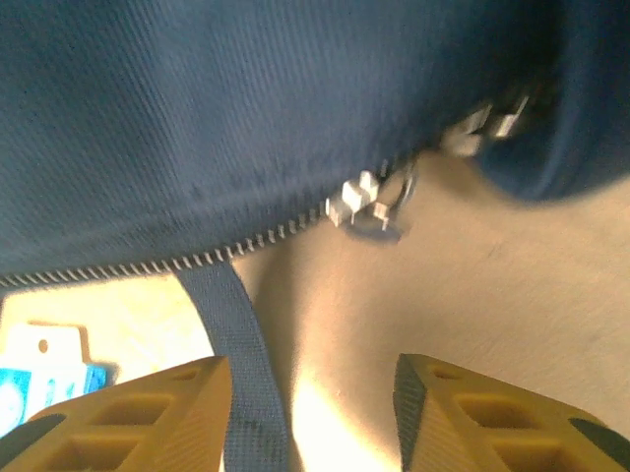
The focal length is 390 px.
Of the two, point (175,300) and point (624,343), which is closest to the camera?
point (624,343)
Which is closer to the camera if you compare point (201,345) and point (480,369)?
point (480,369)
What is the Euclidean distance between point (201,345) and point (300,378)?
1.7in
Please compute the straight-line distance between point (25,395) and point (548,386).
8.4in
